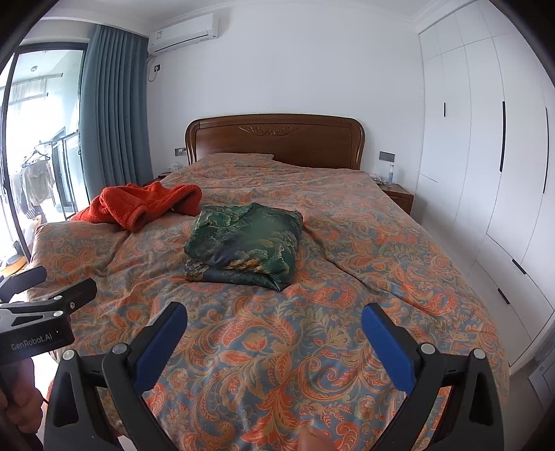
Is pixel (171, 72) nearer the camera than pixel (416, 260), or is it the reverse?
pixel (416, 260)

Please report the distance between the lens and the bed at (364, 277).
50.7 centimeters

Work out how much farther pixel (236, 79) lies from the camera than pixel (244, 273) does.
108.4 centimeters

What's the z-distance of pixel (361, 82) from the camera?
145.3 centimeters

